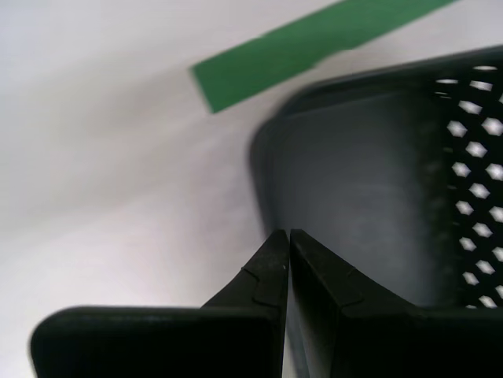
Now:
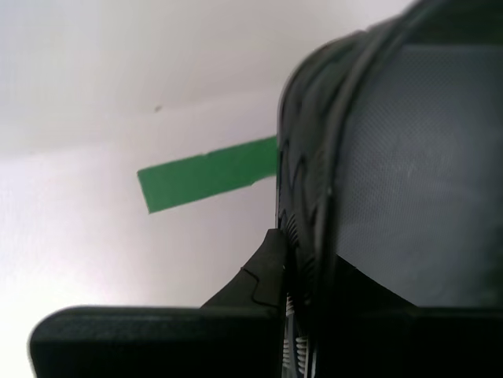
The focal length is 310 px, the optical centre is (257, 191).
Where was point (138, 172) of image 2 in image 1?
[189, 68]
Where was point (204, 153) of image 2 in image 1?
[260, 36]
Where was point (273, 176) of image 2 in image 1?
[338, 54]
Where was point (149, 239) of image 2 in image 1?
[216, 146]
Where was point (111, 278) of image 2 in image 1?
[183, 196]
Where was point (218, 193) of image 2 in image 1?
[281, 81]
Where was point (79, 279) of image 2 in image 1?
[149, 202]
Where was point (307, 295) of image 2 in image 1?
on the gripper
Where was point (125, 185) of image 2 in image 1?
[179, 85]
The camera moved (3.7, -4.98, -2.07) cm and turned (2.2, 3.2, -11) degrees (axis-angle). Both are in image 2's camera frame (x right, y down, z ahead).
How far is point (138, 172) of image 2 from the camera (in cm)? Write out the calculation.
Match in image 1: (189, 68)
Lens distortion: small
Without the rotation = (189, 68) rotated by (-2.2, -3.2, 11) degrees = (196, 68)
Shift in y = 68 - 172 = -104 px
Pixels from centre = 68 - 191 = -123 px
Depth = (focal length * move down - pixels from centre * move ahead) / shift = (310 * (-4.98) - (-123) * (-2.07)) / (-104) = (-1543.8 - 254.61) / (-104) = -1798.41 / (-104) = 17.3 cm
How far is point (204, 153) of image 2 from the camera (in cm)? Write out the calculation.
Match in image 1: (260, 36)
Lens distortion: small
Without the rotation = (260, 36) rotated by (-2.2, -3.2, 11) degrees = (271, 52)
Shift in y = 52 - 153 = -101 px
Pixels from centre = 52 - 191 = -139 px
Depth = (focal length * move down - pixels from centre * move ahead) / shift = (310 * (-4.98) - (-139) * (-2.07)) / (-101) = (-1543.8 - 287.73) / (-101) = -1831.53 / (-101) = 18.1 cm
